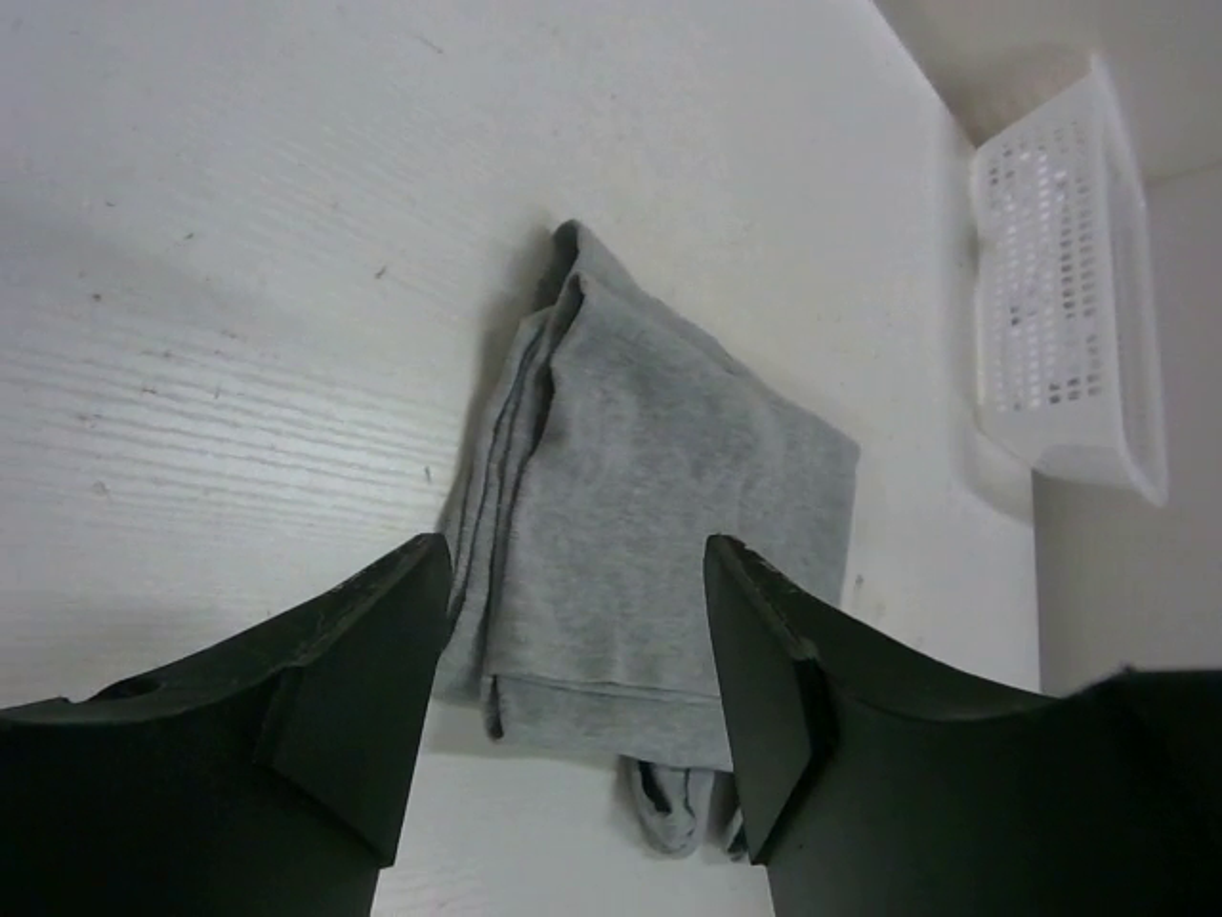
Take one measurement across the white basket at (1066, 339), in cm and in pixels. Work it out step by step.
Actual size ≈ 32.4 cm
Edges: (1050, 99), (1075, 478)
Size in pixels = sqrt((1075 - 1050)^2 + (478 - 99)^2) = 380 px
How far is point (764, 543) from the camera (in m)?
0.336
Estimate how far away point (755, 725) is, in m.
0.101
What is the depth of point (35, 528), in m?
0.164
